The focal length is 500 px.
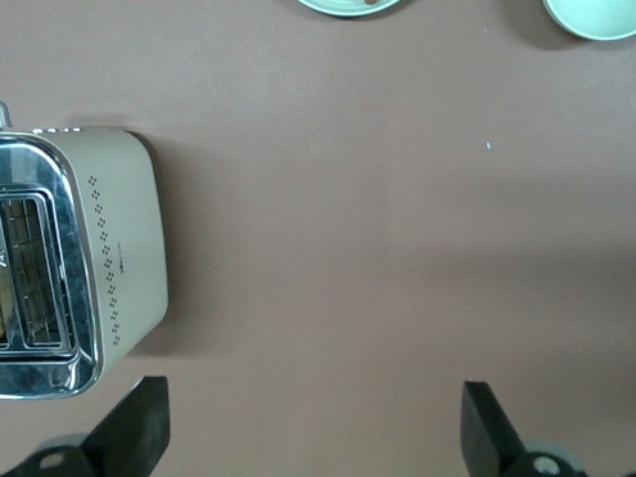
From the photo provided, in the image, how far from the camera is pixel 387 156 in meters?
0.572

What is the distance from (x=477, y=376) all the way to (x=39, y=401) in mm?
587

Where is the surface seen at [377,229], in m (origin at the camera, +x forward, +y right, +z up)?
(0.593, 0.071, 0.011)

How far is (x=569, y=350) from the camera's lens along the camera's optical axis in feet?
1.967

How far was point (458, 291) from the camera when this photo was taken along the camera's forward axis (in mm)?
599

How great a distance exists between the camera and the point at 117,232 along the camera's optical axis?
1.666 feet

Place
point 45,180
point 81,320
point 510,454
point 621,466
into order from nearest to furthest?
point 510,454
point 45,180
point 81,320
point 621,466

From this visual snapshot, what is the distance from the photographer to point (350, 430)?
0.659 m

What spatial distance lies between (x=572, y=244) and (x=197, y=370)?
49.5 cm

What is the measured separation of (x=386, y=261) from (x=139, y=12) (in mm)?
405

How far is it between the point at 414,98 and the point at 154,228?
33.3cm

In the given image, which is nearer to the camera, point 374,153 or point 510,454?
point 510,454

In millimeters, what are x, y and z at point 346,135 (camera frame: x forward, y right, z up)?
(572, 33, 119)

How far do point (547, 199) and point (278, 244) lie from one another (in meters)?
0.323

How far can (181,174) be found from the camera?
606mm

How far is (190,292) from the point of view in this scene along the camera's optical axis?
64.0cm

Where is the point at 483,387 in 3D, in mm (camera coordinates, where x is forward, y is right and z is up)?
(143, 48, -43)

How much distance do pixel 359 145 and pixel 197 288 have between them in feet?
0.885

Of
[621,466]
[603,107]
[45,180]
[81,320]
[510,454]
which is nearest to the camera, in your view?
[510,454]

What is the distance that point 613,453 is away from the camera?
24.54 inches

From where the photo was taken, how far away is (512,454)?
113 mm

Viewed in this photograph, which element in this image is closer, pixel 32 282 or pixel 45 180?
pixel 45 180

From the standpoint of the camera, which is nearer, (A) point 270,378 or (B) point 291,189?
(B) point 291,189
